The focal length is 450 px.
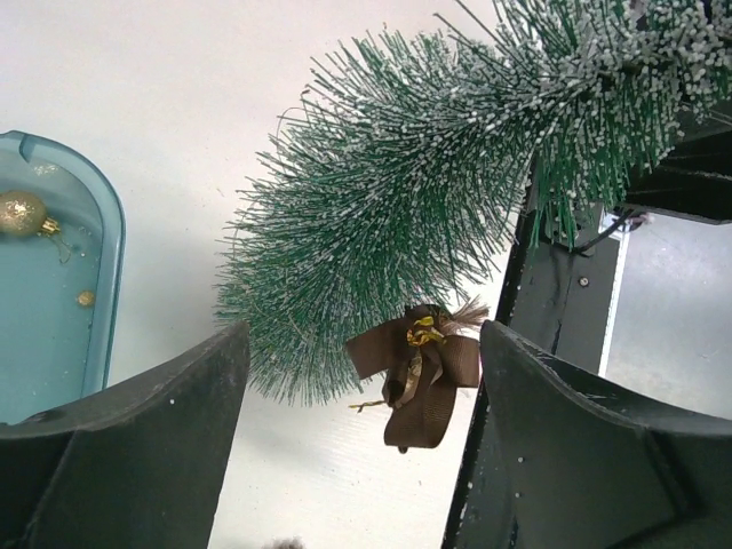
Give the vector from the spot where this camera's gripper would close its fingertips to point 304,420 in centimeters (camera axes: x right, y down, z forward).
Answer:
(-5.9, 11.4, 26.5)

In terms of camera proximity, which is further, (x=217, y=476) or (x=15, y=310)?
(x=15, y=310)

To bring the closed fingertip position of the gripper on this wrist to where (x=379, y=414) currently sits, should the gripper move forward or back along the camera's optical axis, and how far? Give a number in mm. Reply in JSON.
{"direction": "forward", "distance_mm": 283}

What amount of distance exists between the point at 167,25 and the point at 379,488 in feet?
1.680

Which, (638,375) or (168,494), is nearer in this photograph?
(168,494)

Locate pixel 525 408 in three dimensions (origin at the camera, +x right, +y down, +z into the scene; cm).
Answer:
(3.7, 3.1, 10.6)

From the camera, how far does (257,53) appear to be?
479mm

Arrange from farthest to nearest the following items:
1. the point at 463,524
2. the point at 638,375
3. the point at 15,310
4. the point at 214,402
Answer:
the point at 638,375, the point at 463,524, the point at 15,310, the point at 214,402

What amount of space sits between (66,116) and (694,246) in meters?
0.727

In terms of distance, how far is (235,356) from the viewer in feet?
0.431

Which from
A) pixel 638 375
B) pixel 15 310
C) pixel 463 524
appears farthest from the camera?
pixel 638 375

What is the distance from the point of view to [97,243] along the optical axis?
401 millimetres

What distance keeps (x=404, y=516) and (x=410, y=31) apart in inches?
20.95

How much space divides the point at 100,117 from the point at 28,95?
6.3cm

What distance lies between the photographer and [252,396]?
1.336 feet

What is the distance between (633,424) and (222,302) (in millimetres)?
373

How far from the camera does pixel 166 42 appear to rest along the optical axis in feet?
1.498

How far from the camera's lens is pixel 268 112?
46.9cm

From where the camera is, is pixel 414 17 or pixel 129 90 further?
pixel 414 17

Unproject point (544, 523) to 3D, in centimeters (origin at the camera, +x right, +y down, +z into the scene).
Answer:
(3.8, 5.3, 9.6)

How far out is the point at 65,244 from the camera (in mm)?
395

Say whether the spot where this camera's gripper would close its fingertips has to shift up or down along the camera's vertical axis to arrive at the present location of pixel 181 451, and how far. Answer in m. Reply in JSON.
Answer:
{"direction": "down", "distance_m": 0.019}

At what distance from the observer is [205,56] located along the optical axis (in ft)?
1.522

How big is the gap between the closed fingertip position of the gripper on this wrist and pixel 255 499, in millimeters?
315

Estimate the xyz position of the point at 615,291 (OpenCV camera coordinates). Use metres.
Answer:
(0.289, 0.015, 0.521)

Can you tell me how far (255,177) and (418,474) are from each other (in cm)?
33.3

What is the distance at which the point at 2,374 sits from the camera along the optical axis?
0.363 m
